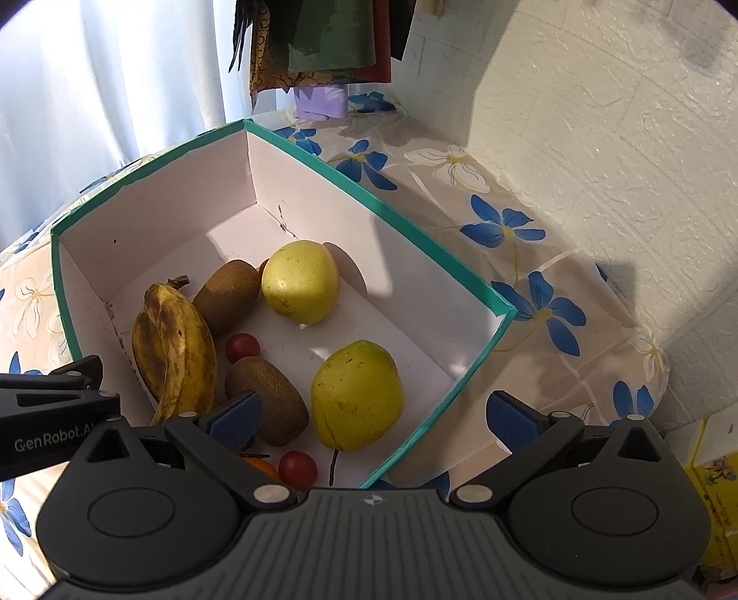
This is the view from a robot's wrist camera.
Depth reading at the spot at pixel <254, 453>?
8.4 inches
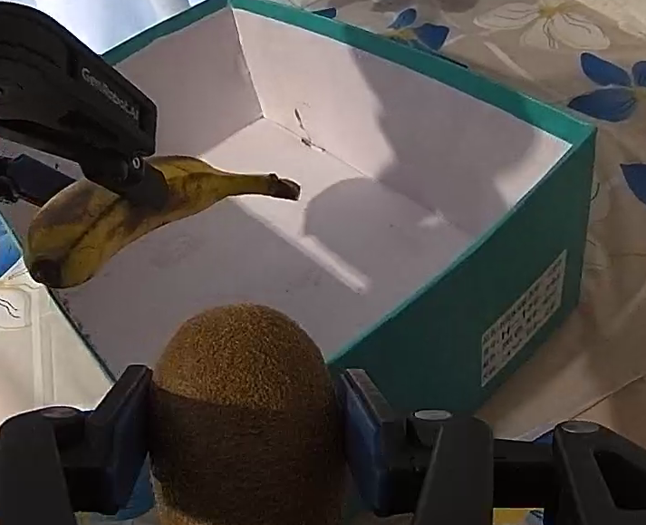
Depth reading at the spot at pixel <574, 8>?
20.7 inches
